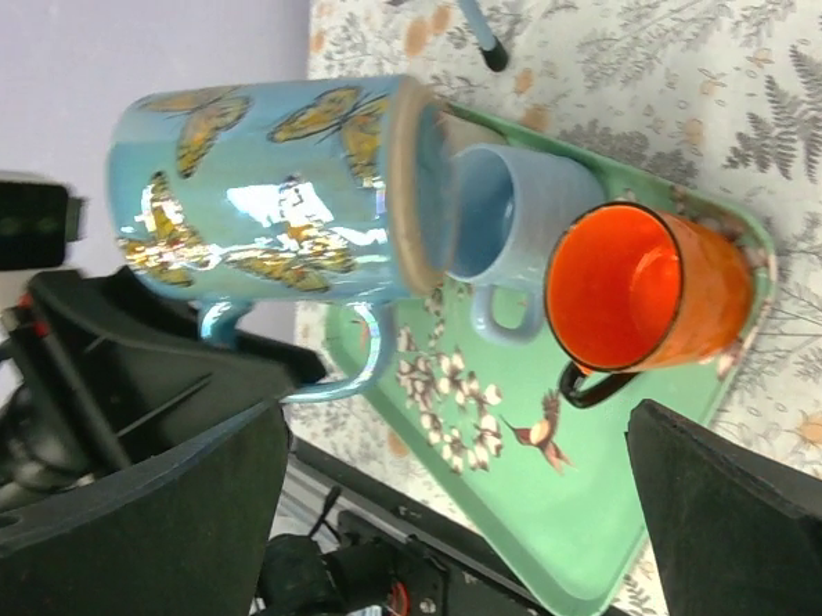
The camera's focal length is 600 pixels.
[request] Check whether the width of the glossy orange mug is under 5 cm. Write 1 for yes and 0 for no.
[reply] 0
[request] Looking at this photo, what's the depth of the glossy orange mug? Answer in cm. Tell me briefly.
[reply] The z-distance from the camera to the glossy orange mug is 38.1 cm.
[request] What is the distance between the camera and the green tray? Answer in cm. Tell me briefly.
[reply] The estimated depth of the green tray from the camera is 45.1 cm.
[request] Measure the glossy orange mug @ (x=646, y=284) to the green tray @ (x=558, y=518), straight line. Answer in cm. Tell me briefly.
[reply] The distance of the glossy orange mug @ (x=646, y=284) from the green tray @ (x=558, y=518) is about 18.9 cm.
